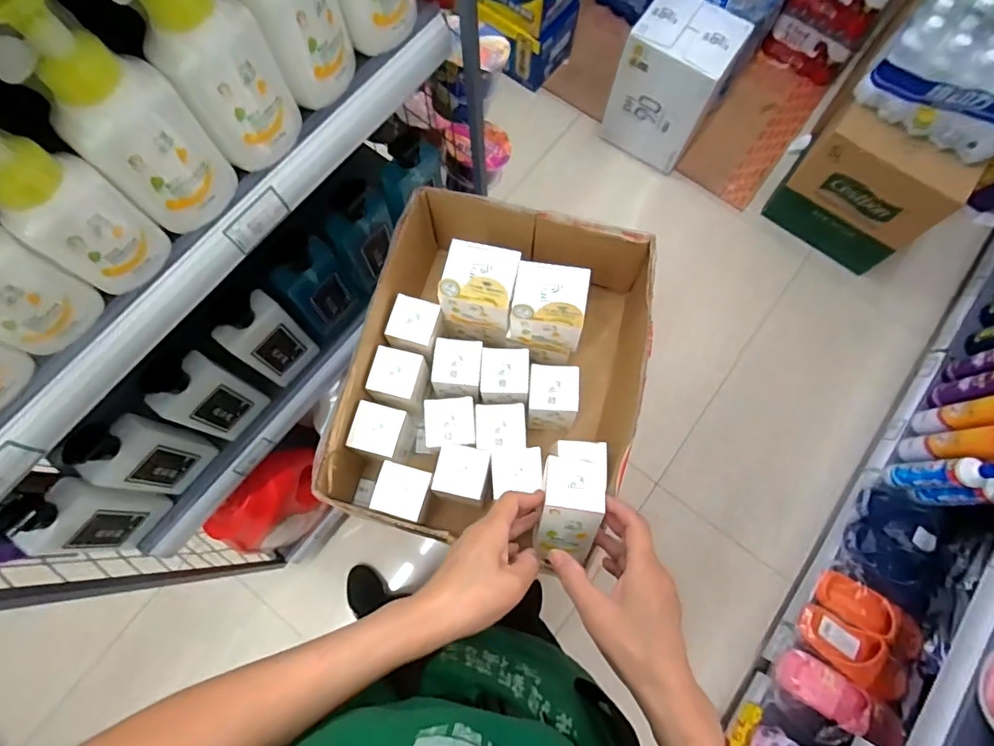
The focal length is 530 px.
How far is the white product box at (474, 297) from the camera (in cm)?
60.1
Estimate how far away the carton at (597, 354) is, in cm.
59.4
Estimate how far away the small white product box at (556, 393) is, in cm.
61.6
